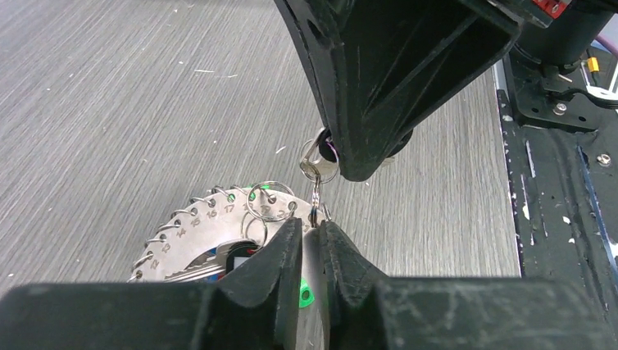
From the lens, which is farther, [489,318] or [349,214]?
[349,214]

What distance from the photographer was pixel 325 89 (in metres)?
0.110

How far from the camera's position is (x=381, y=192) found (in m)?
0.254

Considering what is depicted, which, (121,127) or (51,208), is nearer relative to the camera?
(51,208)

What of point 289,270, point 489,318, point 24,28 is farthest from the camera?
point 24,28

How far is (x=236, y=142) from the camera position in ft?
0.899

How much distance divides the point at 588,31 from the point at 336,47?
32.9 cm

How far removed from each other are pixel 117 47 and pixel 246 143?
17.2 cm

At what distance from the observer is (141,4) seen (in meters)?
0.377

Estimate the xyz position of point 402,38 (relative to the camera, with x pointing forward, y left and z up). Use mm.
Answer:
(108, -29, 41)

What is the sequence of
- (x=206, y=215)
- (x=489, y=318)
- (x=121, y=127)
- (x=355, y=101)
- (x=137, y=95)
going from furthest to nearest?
(x=137, y=95), (x=121, y=127), (x=206, y=215), (x=355, y=101), (x=489, y=318)

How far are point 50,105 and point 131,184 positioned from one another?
0.111 metres

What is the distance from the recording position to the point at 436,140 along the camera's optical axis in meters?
0.286

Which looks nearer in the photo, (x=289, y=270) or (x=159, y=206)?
(x=289, y=270)

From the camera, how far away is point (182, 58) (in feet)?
1.080

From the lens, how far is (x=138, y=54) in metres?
0.329

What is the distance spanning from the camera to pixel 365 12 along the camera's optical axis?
0.093m

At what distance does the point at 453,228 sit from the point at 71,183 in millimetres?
264

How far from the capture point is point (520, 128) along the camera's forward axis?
30.1 centimetres

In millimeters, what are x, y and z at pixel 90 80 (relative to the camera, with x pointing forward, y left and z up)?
(306, 186, 80)

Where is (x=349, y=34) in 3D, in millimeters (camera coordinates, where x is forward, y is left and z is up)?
(92, -11, 36)

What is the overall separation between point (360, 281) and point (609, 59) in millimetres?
450

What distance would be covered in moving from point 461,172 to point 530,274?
0.278 ft
